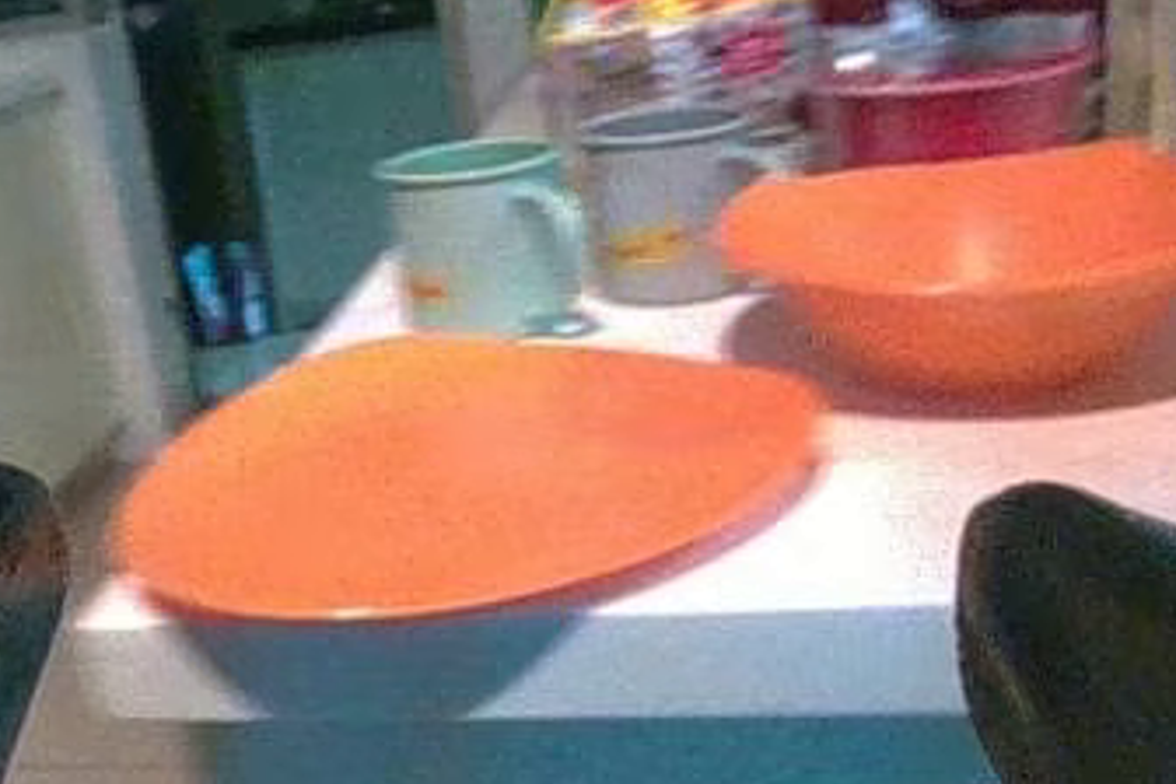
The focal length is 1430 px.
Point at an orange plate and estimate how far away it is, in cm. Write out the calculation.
Position in the image: (456, 474)
Edges: (138, 477), (817, 477)
Size in the image = 817 − 138 = 679 px
Physical size ≈ 22.8 cm
Distance from the camera = focal length × physical size ÷ size in the image = 1430 × 22.8 ÷ 679 = 48.0 cm
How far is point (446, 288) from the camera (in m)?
0.628
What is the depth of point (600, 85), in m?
0.752
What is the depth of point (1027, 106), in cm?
62.5
